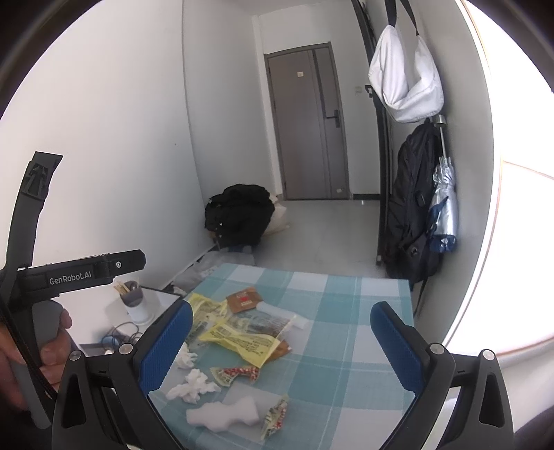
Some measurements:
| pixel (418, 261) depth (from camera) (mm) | 483 |
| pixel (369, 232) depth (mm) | 1603 |
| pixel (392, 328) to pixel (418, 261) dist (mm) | 510 |
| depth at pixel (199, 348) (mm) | 301 |
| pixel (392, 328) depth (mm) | 78 |
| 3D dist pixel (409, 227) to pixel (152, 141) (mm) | 1255 |
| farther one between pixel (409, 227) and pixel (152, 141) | pixel (152, 141) |
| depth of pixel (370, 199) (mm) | 2380 |
